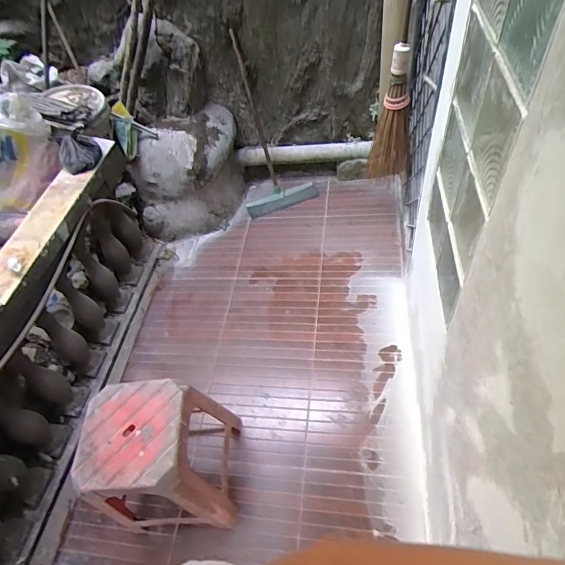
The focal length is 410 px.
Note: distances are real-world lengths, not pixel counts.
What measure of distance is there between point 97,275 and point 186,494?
1.043 m

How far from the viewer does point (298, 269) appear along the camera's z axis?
73.73 inches

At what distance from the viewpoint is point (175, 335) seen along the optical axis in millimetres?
1737

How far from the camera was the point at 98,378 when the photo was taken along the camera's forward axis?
1662 mm

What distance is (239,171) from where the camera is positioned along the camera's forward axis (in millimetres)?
2130

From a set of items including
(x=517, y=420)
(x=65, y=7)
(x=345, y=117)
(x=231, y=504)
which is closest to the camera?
(x=517, y=420)

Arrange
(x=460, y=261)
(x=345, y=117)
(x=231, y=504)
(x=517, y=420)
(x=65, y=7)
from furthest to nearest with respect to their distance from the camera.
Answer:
1. (x=345, y=117)
2. (x=65, y=7)
3. (x=231, y=504)
4. (x=460, y=261)
5. (x=517, y=420)

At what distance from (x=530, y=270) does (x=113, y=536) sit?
4.814 feet

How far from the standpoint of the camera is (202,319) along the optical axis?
178.6 cm

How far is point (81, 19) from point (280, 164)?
3.412 feet

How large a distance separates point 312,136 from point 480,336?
157.5 centimetres

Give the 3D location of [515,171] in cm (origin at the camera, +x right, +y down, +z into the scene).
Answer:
(33.3, -15.8, 58.3)

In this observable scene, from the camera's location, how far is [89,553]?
1.338m

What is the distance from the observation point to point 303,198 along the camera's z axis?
2127 mm

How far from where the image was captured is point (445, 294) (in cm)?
104.5

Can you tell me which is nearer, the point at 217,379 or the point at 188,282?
the point at 217,379

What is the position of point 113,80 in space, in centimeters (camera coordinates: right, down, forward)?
(-74.2, -89.0, 180.0)

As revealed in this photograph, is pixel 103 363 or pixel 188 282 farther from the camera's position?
pixel 188 282

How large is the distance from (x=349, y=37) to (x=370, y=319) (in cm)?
116.2

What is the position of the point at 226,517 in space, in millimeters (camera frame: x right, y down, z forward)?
(-173, 721, 1257)

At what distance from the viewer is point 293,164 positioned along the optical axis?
2.132 meters

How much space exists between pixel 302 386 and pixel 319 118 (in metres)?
1.256

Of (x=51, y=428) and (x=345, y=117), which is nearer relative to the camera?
(x=51, y=428)
